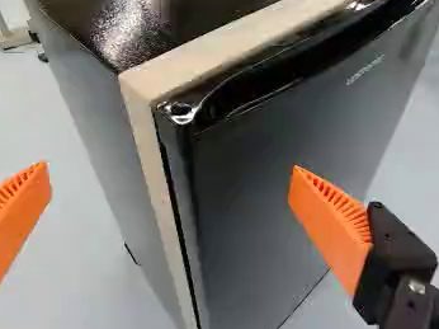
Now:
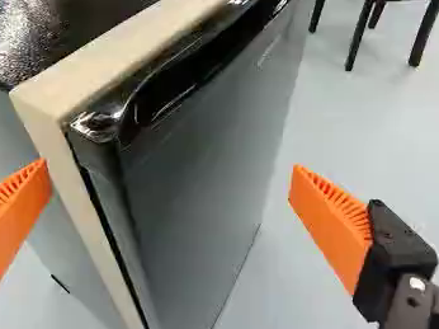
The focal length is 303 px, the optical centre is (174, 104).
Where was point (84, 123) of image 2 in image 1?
[168, 108]
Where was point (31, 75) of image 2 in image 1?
[136, 64]
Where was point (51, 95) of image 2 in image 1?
[148, 82]
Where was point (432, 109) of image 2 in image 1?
out of view
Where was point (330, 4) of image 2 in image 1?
out of view
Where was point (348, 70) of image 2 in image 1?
out of view
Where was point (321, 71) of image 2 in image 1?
out of view
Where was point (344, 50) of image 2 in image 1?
out of view
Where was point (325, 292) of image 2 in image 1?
out of view
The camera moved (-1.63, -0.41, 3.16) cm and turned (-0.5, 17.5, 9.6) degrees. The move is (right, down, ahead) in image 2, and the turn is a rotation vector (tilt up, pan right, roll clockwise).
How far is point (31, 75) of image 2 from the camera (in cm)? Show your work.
In image 1: (136, 64)
Lens distortion: small
With the camera's turn undone = (136, 64) rotated by (0.5, -17.5, -9.6) degrees = (28, 73)
Parallax in x = 28 - 31 = -3 px, too small to triangulate
Depth ≈ 20.5 cm
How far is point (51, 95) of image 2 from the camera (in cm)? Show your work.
In image 1: (148, 82)
Lens distortion: small
With the camera's turn undone = (148, 82) rotated by (0.5, -17.5, -9.6) degrees = (46, 91)
Parallax in x = 46 - 51 = -5 px, too small to triangulate
Depth ≈ 18.5 cm
